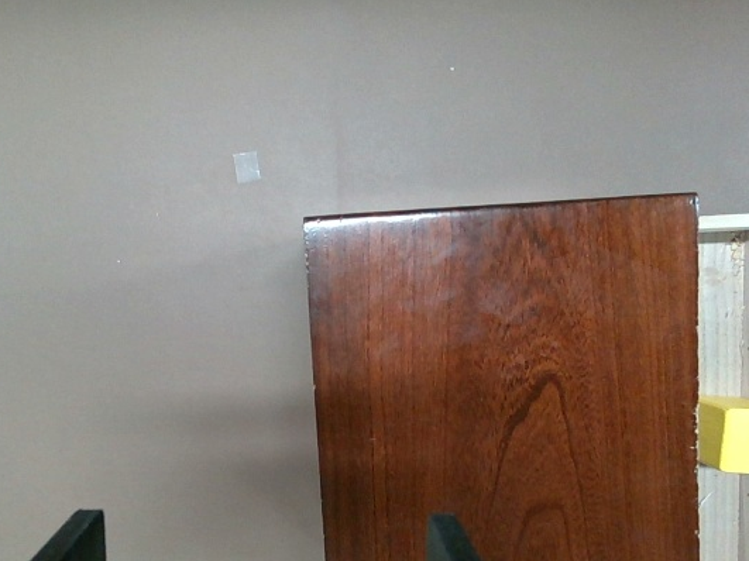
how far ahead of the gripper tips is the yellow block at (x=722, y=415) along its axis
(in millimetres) 234
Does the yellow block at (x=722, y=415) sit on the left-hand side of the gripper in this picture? no
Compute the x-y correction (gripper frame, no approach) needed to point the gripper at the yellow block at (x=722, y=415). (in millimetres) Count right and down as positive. (320, 29)
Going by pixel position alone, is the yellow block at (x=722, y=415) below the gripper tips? no
